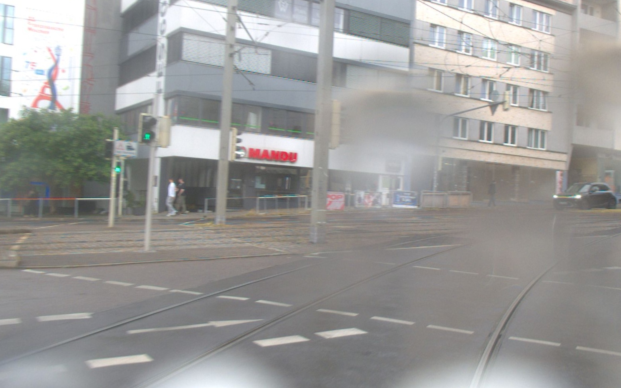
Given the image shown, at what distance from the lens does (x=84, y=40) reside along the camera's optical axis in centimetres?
4398

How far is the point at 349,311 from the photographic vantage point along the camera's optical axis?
303 inches

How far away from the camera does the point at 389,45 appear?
39984mm

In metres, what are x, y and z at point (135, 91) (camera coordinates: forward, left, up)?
(39.40, 10.64, 5.93)

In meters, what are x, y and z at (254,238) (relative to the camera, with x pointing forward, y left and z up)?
(17.28, 1.49, -1.13)

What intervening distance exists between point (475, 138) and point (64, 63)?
27.6m

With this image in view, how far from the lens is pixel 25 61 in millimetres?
41291

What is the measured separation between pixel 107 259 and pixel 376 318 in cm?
677

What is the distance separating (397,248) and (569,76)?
130 feet

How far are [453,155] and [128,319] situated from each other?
3763cm

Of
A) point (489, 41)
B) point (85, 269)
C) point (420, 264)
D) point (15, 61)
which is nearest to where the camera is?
point (85, 269)

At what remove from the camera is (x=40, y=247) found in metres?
14.5

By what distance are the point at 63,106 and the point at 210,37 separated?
14001mm

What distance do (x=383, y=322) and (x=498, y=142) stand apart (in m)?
39.9

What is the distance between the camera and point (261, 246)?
1471 cm

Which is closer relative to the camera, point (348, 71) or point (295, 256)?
point (295, 256)

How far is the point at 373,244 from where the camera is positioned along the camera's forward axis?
1566 centimetres

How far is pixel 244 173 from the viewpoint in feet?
147

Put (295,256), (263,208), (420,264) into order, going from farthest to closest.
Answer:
(263,208) → (295,256) → (420,264)

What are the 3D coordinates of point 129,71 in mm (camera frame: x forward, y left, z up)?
(40833, 11340, 7339)

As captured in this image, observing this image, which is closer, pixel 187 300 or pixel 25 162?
pixel 187 300

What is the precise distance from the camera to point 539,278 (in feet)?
34.9

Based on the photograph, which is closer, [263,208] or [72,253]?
[72,253]
